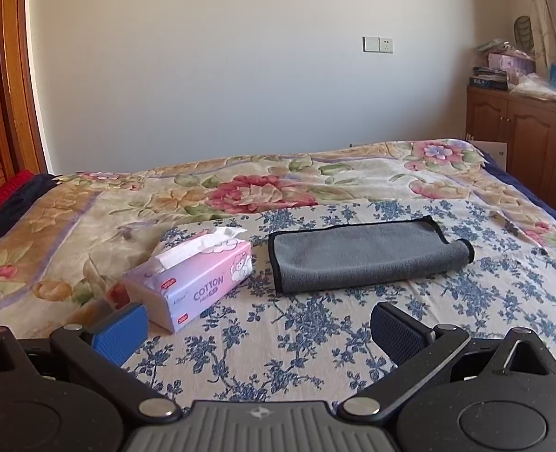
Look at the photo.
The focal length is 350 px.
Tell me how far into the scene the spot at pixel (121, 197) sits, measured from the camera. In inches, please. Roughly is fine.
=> The depth is 31 in.
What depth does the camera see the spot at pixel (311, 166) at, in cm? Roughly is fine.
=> That's 93 cm.
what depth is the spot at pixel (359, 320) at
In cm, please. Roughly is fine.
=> Its depth is about 35 cm.
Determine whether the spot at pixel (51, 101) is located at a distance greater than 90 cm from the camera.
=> Yes.
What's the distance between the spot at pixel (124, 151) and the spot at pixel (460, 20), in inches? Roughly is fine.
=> Straight line: 76 in.
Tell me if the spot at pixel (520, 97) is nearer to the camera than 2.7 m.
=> Yes.
